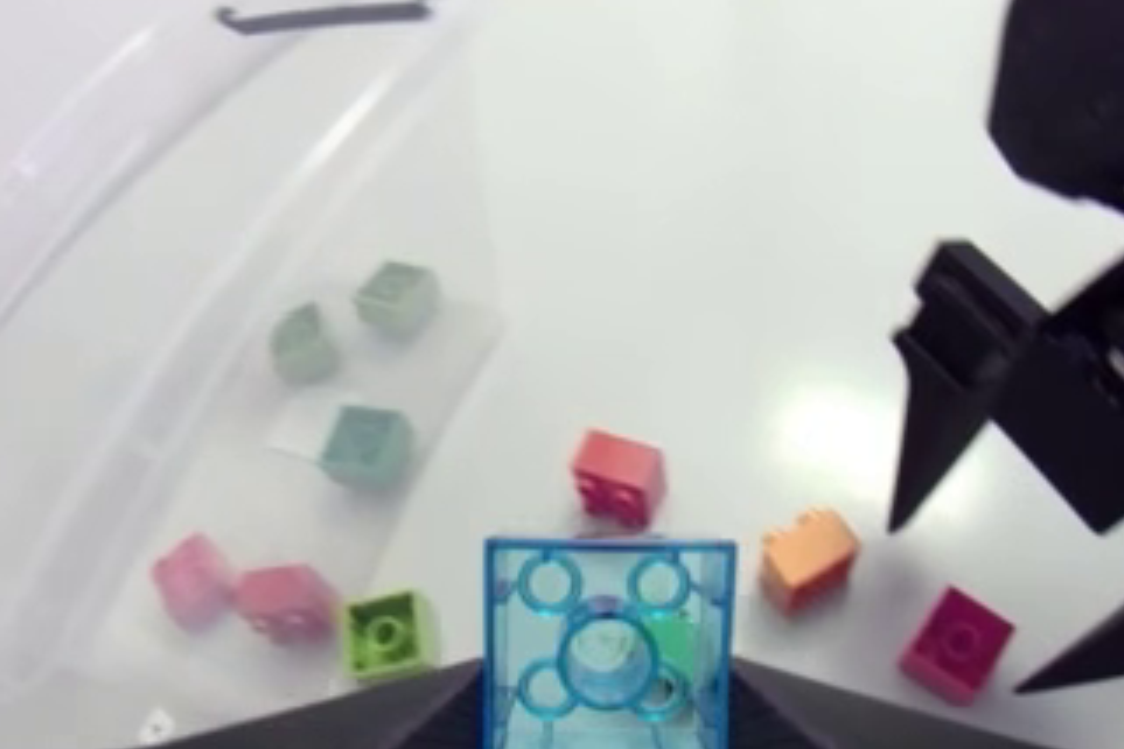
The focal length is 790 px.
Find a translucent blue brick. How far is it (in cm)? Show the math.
Pixel: (611, 656)
Edges: (489, 657), (727, 662)
Size in the image = sqrt((727 - 489)**2 + (662 - 657)**2) = 238 px
Actual size ~ 3.1 cm
Depth = focal length * actual size / size in the image = 790 * 3.1 / 238 = 10.3 cm
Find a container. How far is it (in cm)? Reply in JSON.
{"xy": [43, 313], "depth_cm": 27.9}
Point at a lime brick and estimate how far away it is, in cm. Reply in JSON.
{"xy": [386, 628], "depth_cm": 29.7}
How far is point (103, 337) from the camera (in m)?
0.311
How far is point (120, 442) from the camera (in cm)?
16.5
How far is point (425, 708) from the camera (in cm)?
7.9
